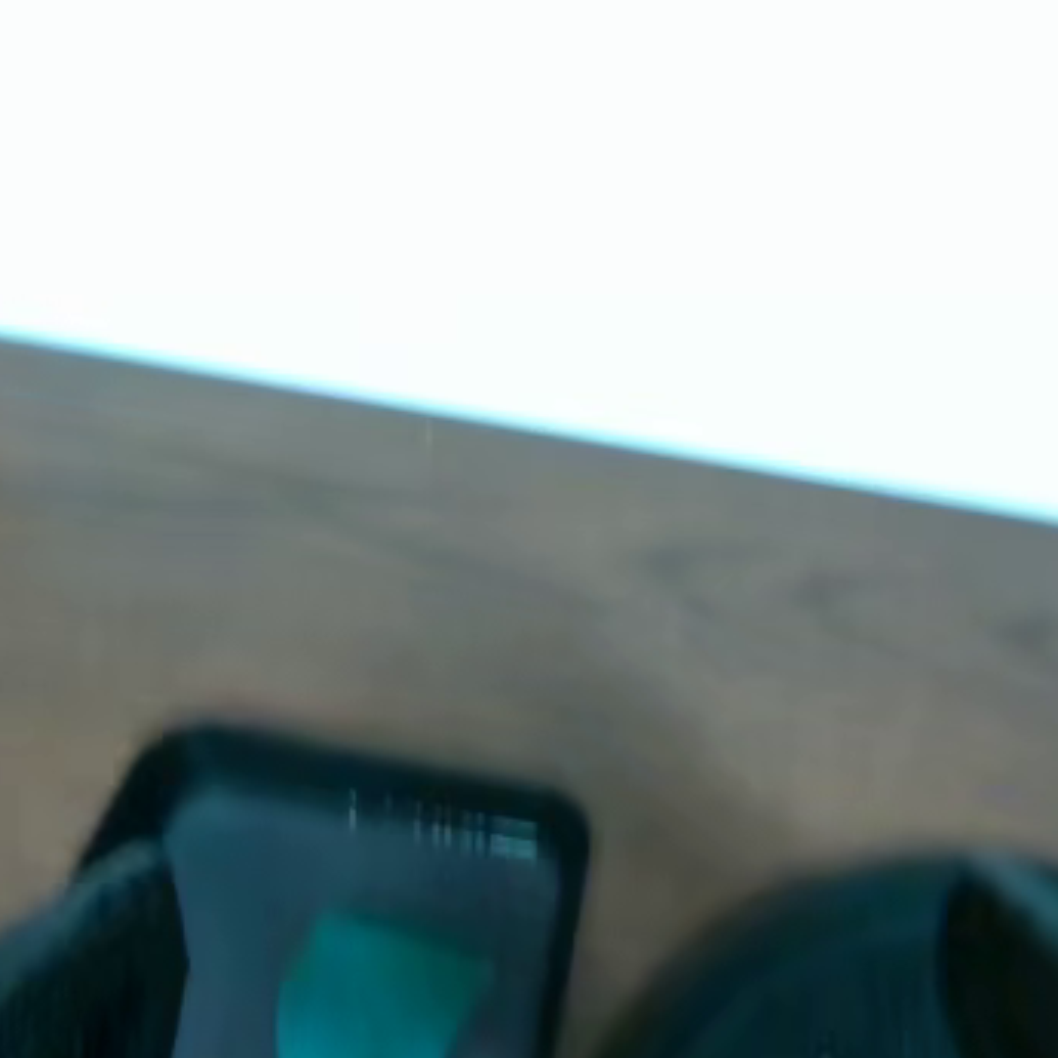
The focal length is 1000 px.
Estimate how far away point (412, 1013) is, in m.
0.348
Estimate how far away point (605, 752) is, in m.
0.462
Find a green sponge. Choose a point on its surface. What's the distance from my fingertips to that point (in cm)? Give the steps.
Where the fingertips would meet: pixel (553, 906), depth ≈ 9.5 cm
Green sponge: pixel (381, 985), depth ≈ 35.3 cm
Forward = object depth - fingertip depth = 35.3 - 9.5 = 25.8 cm
Right of the fingertips ≈ -6.4 cm
Down from the fingertips ≈ 12.0 cm
Distance = sqrt(forward^2 + right^2 + down^2) = sqrt(25.8^2 + (-6.4)^2 + 12.0^2) = 29.2 cm
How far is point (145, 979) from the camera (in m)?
0.088
